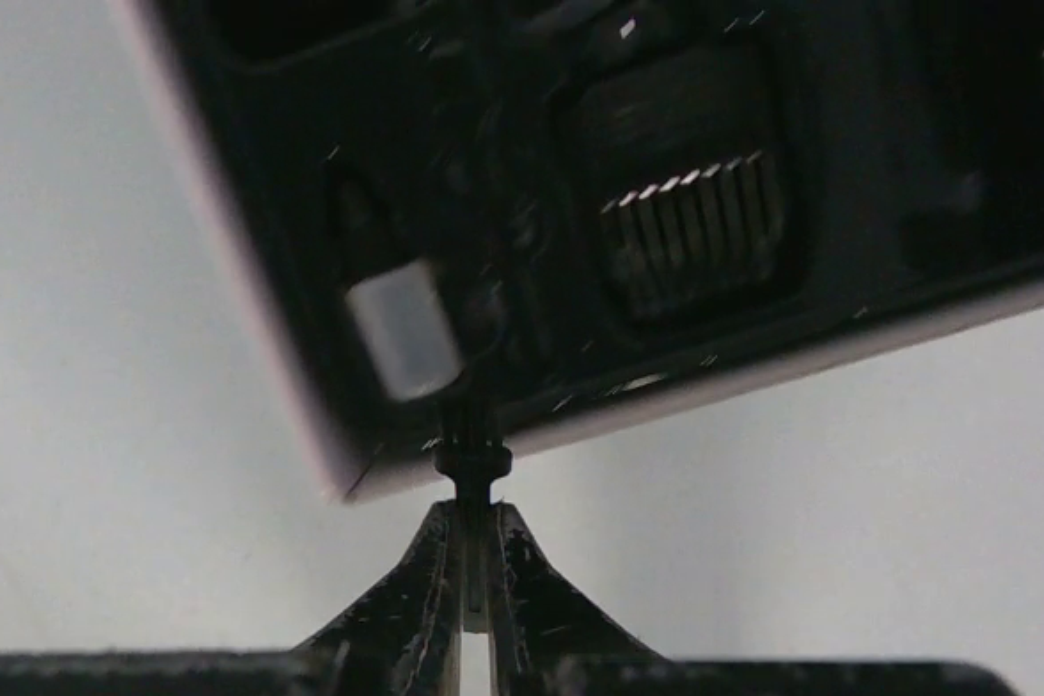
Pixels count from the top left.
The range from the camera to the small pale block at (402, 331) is 18.7 centimetres.
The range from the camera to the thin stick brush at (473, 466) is 13.6 centimetres.
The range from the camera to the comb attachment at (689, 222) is 17.8 centimetres.
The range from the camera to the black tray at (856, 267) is 17.5 centimetres.
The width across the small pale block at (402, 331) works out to 2.2 centimetres.
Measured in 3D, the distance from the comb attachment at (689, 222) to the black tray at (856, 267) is 4.0 centimetres.
